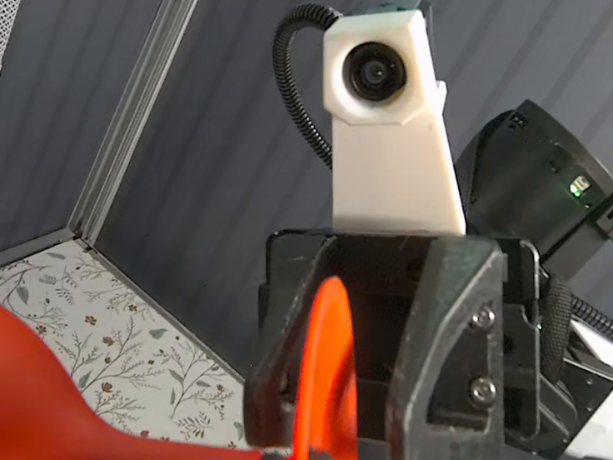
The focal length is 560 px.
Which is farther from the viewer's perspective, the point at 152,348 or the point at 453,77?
the point at 152,348

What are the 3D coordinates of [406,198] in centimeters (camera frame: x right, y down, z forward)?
(3.7, -1.2, 20.8)

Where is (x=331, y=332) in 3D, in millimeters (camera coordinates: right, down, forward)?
(5, 21, 127)

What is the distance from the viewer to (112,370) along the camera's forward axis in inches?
29.61

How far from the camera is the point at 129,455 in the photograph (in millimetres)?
124

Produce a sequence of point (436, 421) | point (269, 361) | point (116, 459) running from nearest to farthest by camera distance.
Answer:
point (116, 459), point (269, 361), point (436, 421)

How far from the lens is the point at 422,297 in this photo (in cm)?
17.0

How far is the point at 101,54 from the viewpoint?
29.83 inches

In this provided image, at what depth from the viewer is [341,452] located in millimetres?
131

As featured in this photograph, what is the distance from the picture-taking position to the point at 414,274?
201 millimetres

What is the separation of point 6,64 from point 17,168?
170 millimetres

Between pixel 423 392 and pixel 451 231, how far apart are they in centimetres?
7.1

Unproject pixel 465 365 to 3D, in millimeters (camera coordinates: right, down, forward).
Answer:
(50, 39, 185)

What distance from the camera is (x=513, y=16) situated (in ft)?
2.200

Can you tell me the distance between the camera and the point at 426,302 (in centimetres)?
16.8

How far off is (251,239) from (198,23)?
1.047 feet

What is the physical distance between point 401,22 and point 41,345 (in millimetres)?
136

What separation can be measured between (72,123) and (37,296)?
0.761ft

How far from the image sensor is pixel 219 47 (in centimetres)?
81.6

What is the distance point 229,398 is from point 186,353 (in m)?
0.088

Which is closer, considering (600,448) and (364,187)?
(364,187)

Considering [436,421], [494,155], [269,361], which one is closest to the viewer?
[269,361]

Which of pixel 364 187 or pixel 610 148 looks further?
pixel 610 148
